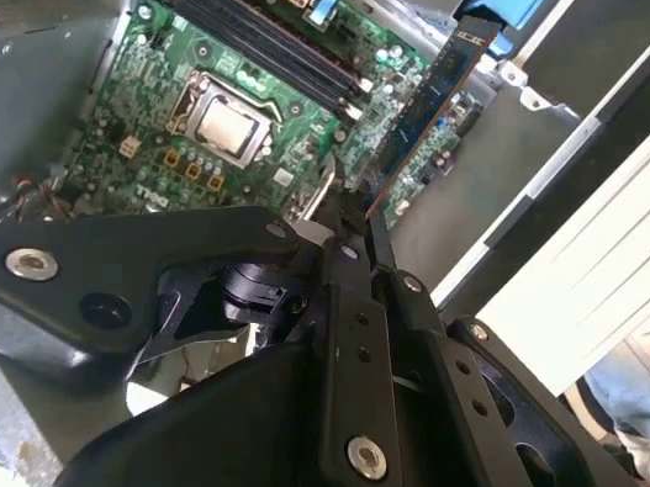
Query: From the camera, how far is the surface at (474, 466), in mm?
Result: 68
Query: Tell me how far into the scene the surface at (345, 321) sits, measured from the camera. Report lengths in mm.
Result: 88
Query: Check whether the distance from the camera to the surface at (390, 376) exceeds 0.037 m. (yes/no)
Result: Yes
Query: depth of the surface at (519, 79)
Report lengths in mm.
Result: 215
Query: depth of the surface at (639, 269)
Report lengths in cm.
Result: 46.8
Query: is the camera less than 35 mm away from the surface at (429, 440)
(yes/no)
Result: No
